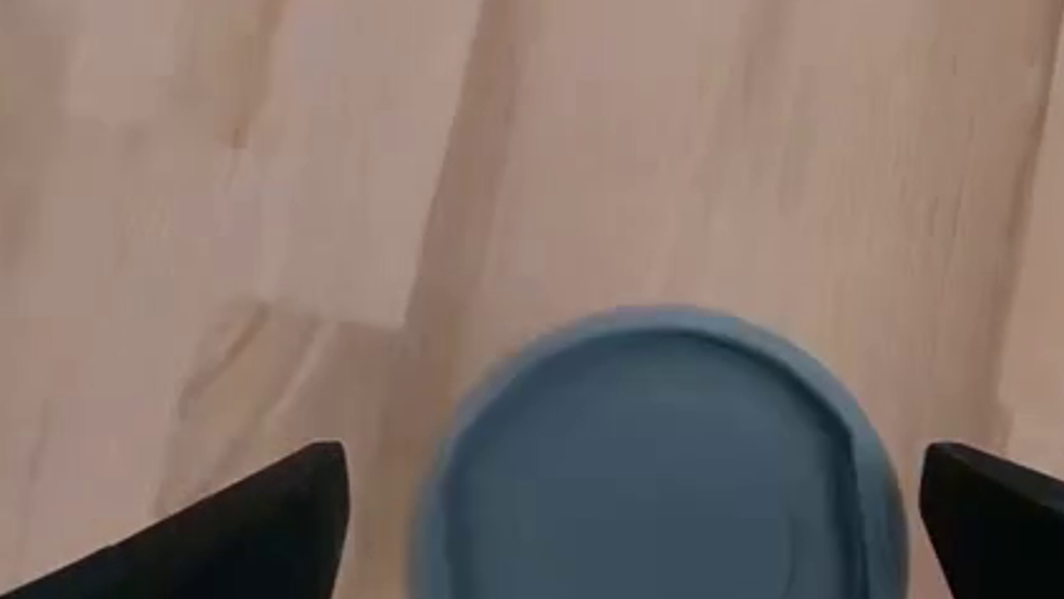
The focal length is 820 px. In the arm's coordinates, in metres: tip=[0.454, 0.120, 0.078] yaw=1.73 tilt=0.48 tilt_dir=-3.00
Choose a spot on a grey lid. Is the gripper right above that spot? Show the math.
Grey lid: pixel (657, 590)
Going straight down, the gripper lands at: (648, 469)
Offset right in the picture ≈ 0.001 m
Offset up in the picture ≈ -0.015 m
Picture right, in the arm's axes = (cos(yaw), sin(yaw)) = (cos(1.73), sin(1.73)) = (-0.159, 0.987)
Picture up, in the arm's axes = (-sin(yaw), cos(yaw)) = (-0.987, -0.159)
Move = offset right · picture right + offset up · picture up = 0.001 · (-0.159, 0.987) + (-0.015) · (-0.987, -0.159) = (0.015, 0.003) m
Target = tip + move = (0.454, 0.120) + (0.015, 0.003) = (0.469, 0.123) m
Distance to move = √(0.015² + 0.003²) = 0.015 m
Lined up (within 0.02 m)? 0.015 < 0.02, so yes
